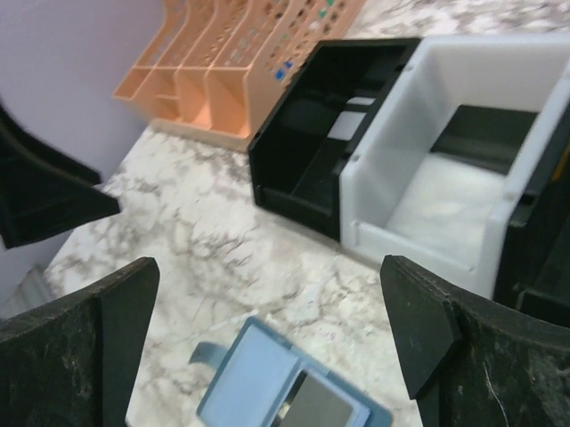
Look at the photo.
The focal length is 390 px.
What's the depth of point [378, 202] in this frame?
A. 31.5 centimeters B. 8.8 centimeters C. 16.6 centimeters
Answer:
A
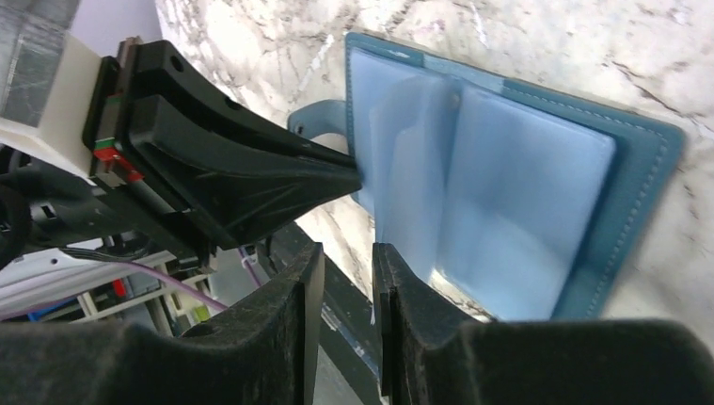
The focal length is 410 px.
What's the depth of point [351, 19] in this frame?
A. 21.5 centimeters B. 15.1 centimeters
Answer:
A
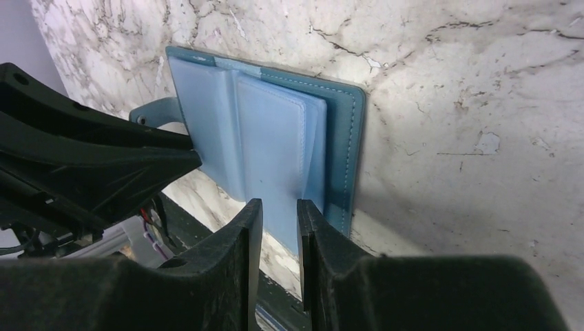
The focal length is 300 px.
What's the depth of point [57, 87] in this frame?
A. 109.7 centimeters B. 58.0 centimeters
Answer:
B
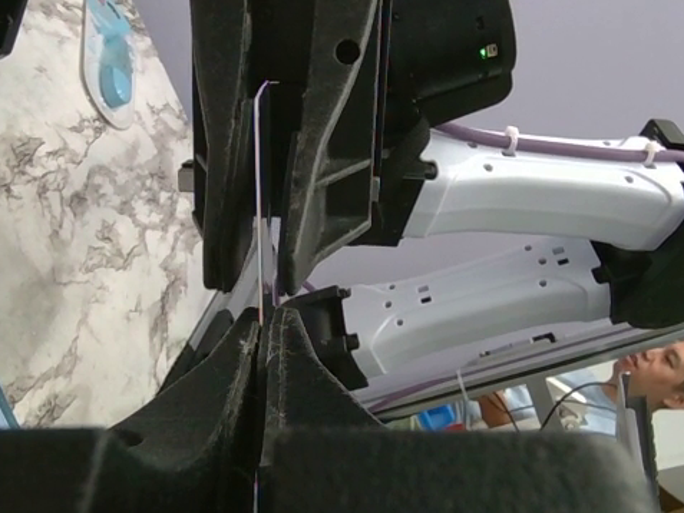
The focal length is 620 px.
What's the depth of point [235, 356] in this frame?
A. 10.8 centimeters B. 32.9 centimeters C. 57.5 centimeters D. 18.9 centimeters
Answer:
A
